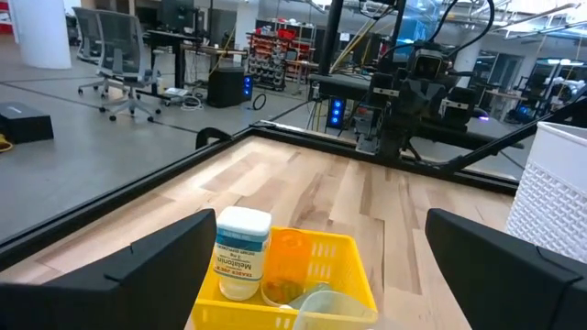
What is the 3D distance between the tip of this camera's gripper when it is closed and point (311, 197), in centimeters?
40.9

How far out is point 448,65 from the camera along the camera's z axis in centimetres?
54.7

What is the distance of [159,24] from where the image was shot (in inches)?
141.40

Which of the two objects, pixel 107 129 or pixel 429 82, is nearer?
pixel 429 82

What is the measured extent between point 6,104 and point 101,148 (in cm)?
95.4

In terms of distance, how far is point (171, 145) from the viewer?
9.375 ft

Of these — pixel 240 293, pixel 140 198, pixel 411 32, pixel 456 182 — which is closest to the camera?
pixel 240 293

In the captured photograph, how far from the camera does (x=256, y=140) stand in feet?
2.523

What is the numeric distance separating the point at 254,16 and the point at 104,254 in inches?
185.80

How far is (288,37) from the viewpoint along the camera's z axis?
14.680 feet

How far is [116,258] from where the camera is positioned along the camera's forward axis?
67 mm

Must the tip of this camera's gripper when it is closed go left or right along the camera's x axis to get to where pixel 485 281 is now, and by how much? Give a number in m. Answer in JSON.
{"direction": "right", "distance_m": 0.040}

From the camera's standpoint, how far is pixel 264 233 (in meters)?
0.258

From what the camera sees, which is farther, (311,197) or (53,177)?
(53,177)

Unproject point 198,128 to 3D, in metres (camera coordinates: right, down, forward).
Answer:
(-1.115, -0.449, 3.395)

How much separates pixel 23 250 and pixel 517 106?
4.459 m

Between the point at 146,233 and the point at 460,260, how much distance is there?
0.359 metres

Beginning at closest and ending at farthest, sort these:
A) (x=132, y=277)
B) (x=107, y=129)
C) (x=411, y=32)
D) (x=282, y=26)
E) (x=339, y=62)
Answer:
(x=132, y=277) → (x=411, y=32) → (x=339, y=62) → (x=107, y=129) → (x=282, y=26)

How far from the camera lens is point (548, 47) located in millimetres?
3406

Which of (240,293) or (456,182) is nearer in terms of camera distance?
(240,293)

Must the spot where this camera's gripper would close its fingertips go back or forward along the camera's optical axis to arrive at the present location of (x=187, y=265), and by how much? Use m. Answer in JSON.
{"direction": "back", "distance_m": 0.025}

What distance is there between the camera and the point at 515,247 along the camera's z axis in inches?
2.88

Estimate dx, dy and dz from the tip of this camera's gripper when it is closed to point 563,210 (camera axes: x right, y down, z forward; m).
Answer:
(0.170, 0.010, 0.089)

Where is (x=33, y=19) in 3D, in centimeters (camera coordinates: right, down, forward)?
(-359.4, -203.1, 403.2)

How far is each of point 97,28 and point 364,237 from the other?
388.5 cm

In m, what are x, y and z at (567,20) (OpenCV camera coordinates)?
(3.001, -1.632, 3.263)

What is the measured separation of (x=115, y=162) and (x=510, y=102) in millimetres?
4295
